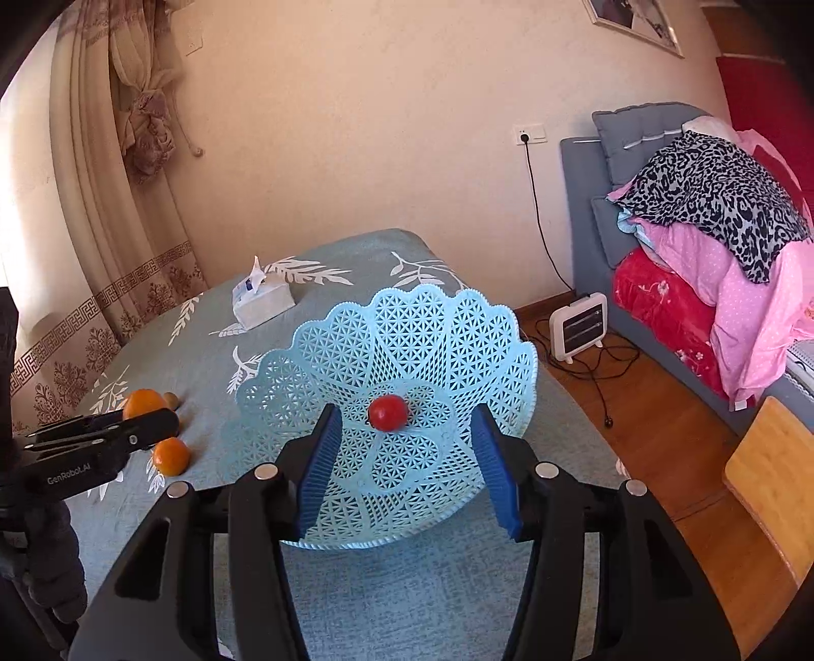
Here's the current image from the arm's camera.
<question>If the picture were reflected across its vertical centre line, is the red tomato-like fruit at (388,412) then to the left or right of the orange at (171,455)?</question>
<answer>Left</answer>
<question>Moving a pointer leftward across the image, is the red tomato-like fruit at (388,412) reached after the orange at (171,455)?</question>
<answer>No</answer>
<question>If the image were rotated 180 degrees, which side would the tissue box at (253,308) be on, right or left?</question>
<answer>Right</answer>
